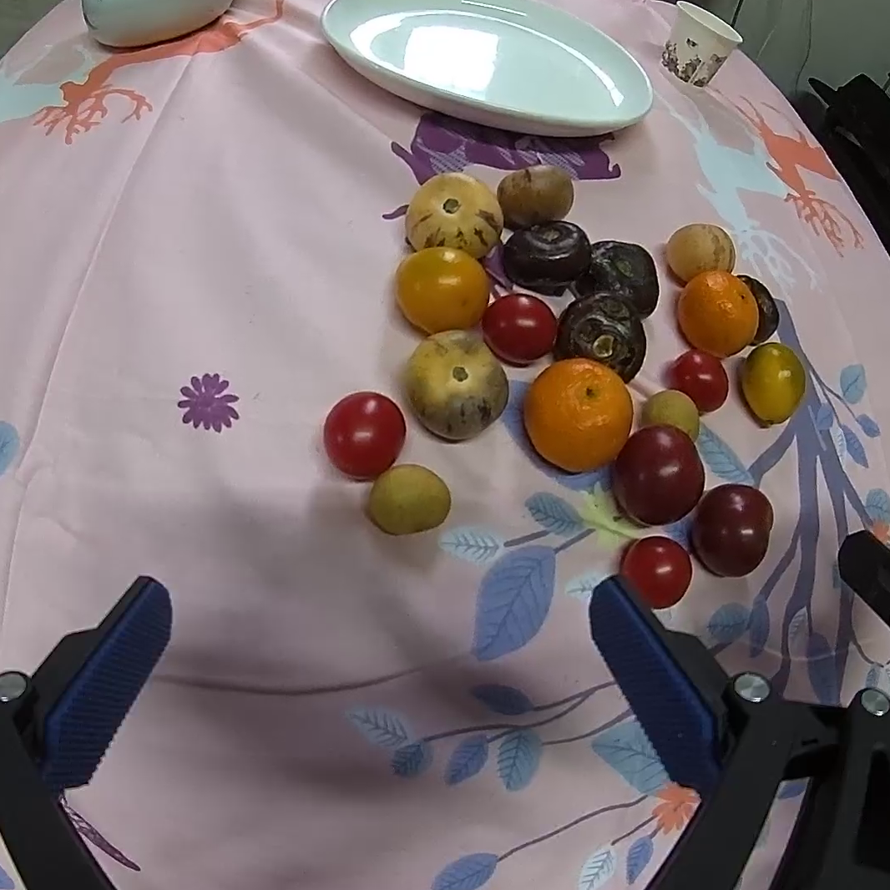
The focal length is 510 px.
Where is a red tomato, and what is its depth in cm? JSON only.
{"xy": [362, 427], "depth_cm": 18.0}
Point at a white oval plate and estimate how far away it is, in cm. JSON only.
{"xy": [497, 58], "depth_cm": 32.0}
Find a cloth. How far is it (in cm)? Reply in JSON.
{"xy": [381, 763], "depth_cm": 15.8}
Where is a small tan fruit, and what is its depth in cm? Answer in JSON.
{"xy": [451, 209], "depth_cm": 21.7}
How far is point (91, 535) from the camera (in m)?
0.178
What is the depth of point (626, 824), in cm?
14.9
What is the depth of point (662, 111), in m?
0.329
